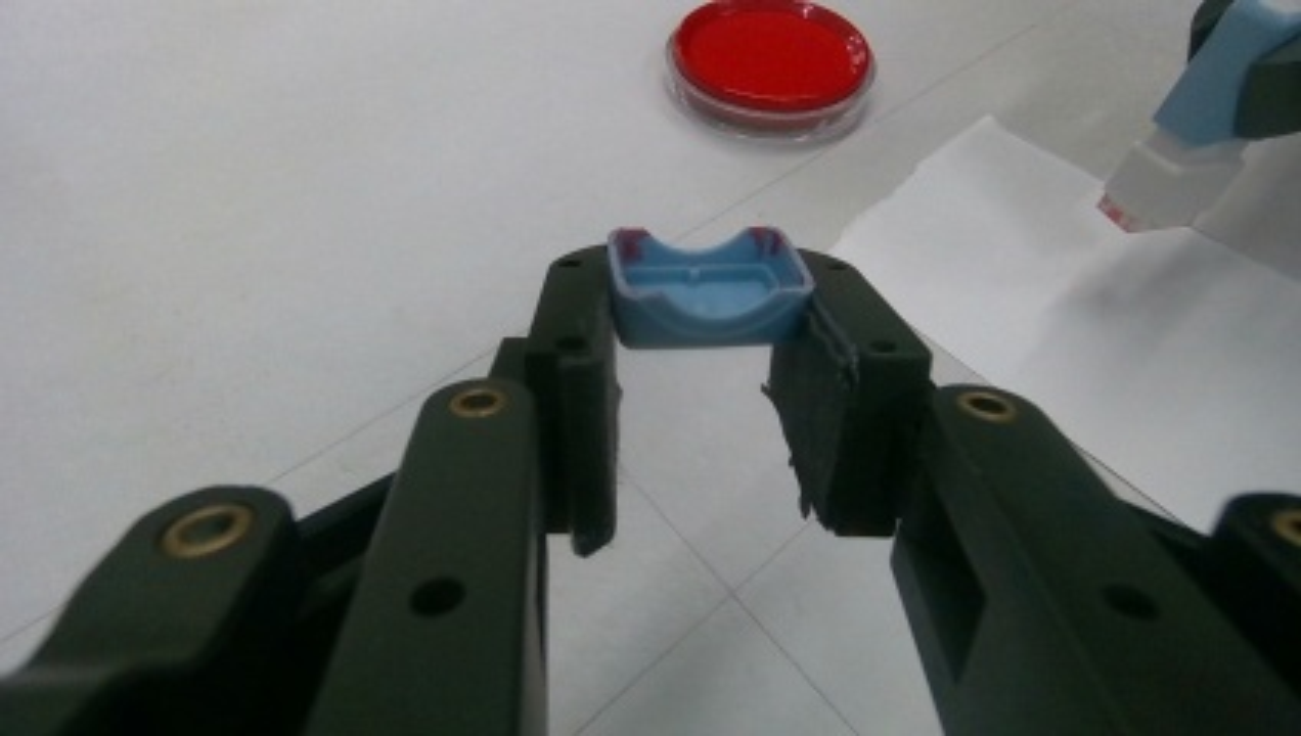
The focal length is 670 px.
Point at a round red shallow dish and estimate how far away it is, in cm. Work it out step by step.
Position in the image: (771, 53)
Endpoints: (673, 56), (869, 56)
Size in the image = 869 − 673 = 196 px
Physical size ≈ 7.5 cm
Depth = focal length × physical size ÷ size in the image = 670 × 7.5 ÷ 196 = 25.6 cm
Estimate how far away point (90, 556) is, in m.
0.15
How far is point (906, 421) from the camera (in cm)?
8.5
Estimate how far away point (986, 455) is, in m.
0.07
